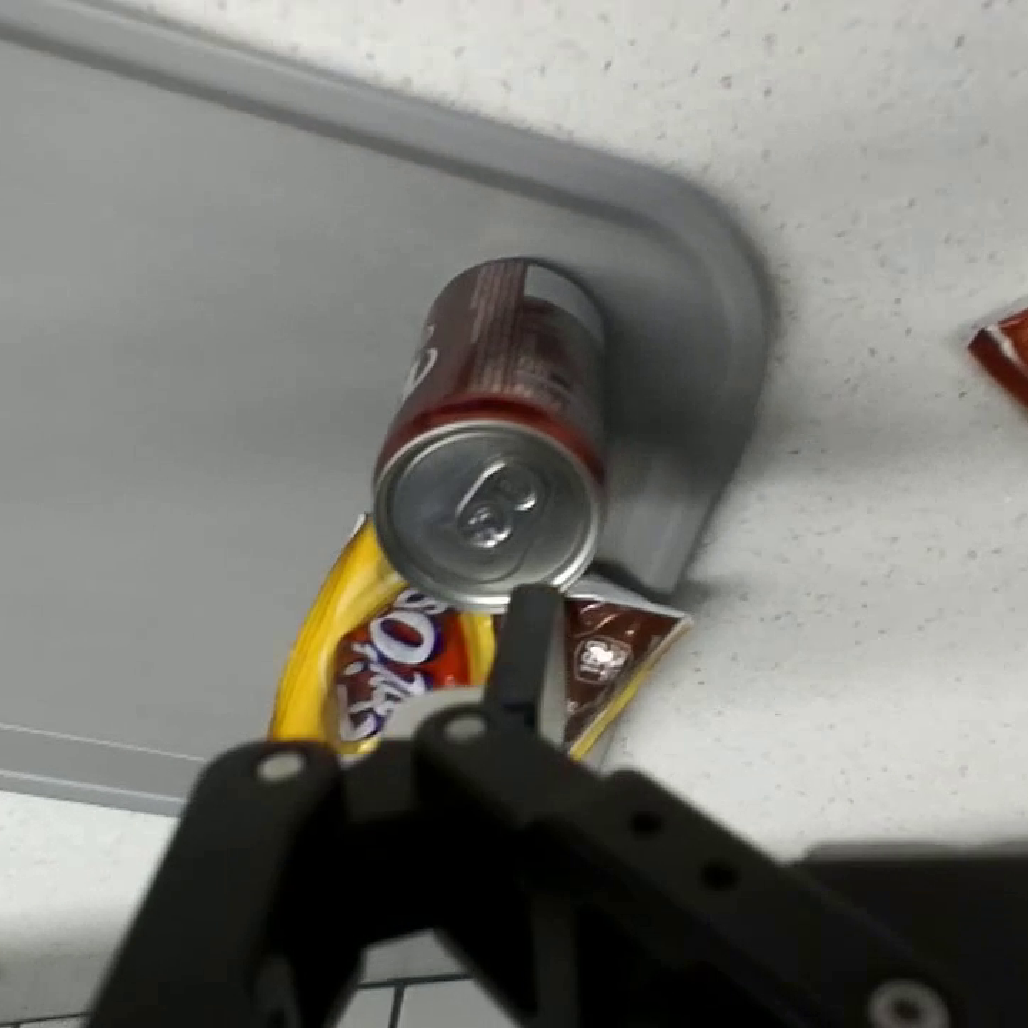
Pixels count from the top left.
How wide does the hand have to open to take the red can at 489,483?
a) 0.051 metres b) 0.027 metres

a

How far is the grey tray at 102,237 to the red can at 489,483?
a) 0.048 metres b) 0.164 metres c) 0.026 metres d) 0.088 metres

b

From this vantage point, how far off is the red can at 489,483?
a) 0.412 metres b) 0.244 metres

b

